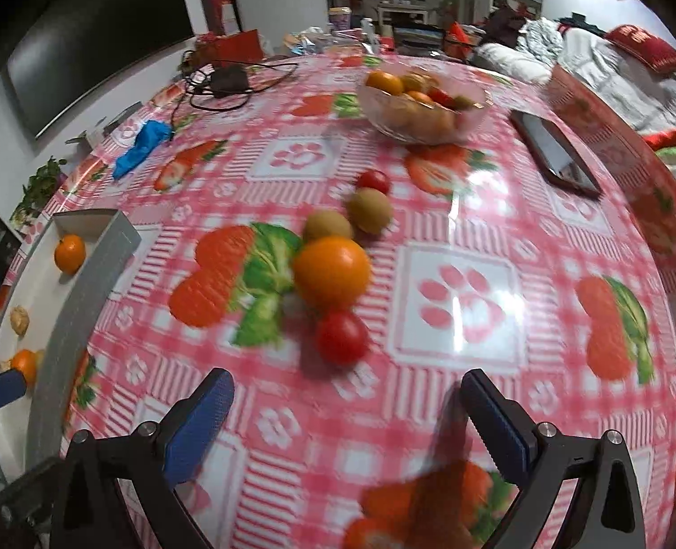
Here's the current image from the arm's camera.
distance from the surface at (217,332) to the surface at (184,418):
67 mm
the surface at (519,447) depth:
54 mm
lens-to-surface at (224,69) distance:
341 mm
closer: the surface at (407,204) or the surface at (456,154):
the surface at (407,204)
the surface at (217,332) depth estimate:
132 mm
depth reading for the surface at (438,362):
114 mm
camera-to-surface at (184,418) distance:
68 mm
